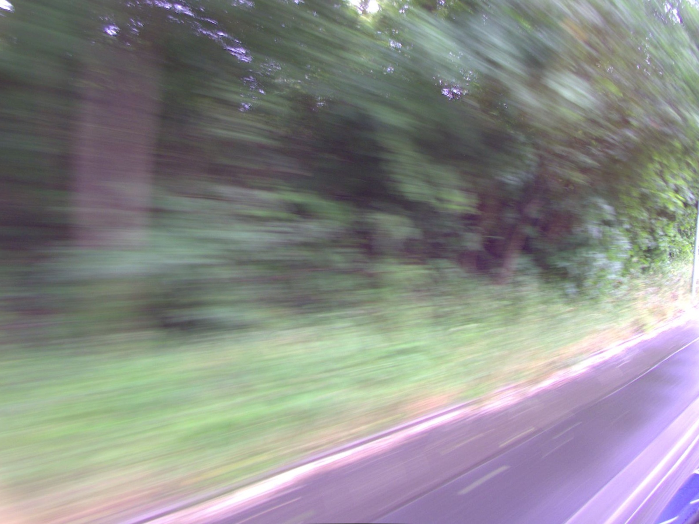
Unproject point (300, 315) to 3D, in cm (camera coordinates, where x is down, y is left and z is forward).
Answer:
(64, 60, 539)

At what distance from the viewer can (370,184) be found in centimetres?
749

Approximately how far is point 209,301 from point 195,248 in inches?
25.6

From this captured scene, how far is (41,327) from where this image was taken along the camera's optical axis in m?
3.66

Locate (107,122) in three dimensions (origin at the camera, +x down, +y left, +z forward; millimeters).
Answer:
(-1031, 1851, 3363)

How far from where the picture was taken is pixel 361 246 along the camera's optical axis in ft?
26.4

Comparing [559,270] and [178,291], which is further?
[559,270]

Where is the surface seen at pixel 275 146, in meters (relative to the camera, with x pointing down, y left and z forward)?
(-1.12, 0.74, 4.37)

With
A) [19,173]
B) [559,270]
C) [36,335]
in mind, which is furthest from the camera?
[559,270]

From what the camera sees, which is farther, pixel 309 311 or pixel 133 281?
pixel 309 311

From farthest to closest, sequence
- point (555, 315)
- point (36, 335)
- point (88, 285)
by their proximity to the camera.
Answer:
point (555, 315)
point (36, 335)
point (88, 285)

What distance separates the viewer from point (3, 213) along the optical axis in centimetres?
496

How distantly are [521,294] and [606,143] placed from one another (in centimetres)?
361

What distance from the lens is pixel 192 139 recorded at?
4082mm

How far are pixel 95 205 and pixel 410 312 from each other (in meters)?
3.52

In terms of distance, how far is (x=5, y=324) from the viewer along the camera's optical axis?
3913 mm

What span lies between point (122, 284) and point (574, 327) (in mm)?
5889

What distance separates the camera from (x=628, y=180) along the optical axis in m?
8.23

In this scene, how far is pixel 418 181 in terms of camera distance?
5.49 metres

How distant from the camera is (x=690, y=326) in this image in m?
8.29

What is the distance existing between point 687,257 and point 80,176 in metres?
27.9

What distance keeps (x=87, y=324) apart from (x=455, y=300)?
4705 millimetres

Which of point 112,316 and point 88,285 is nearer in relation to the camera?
point 88,285
